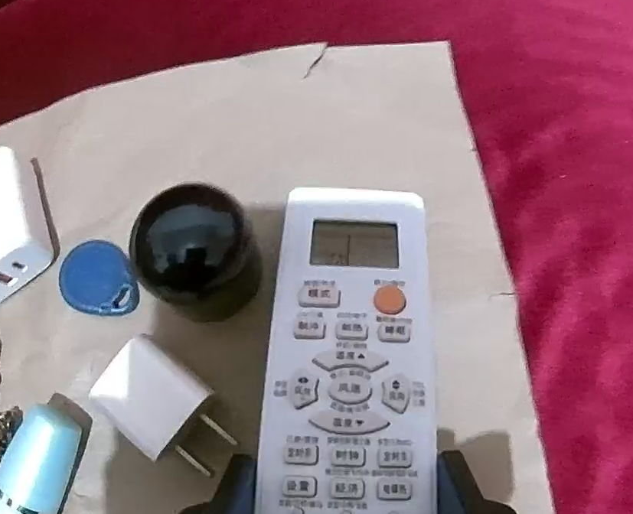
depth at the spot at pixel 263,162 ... 0.17 metres
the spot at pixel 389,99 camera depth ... 0.18 metres
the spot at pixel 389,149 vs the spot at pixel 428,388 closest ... The spot at pixel 428,388
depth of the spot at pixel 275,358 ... 0.12 metres
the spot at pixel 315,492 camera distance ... 0.10 metres
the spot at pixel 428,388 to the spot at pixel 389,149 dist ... 0.09 metres
